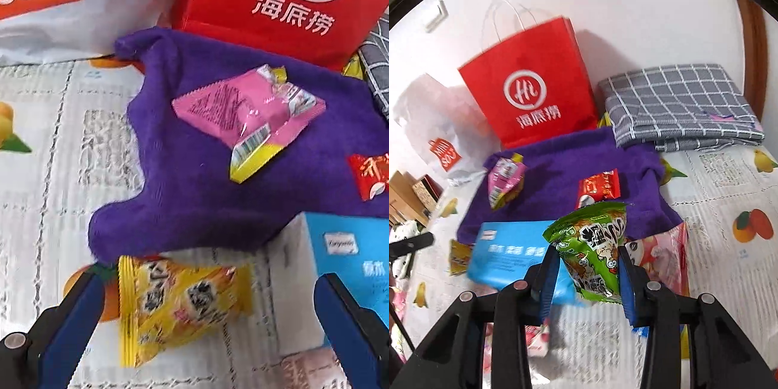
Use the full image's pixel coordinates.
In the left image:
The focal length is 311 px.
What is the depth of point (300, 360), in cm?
17.7
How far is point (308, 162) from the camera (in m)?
0.295
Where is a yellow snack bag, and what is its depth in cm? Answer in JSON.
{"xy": [180, 303], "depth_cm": 15.5}
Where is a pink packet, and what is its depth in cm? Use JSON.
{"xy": [245, 111], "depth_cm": 22.4}
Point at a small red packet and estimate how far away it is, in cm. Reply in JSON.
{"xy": [377, 177], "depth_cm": 29.3}
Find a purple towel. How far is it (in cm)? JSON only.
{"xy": [189, 196], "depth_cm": 20.9}
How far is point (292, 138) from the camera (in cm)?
24.3
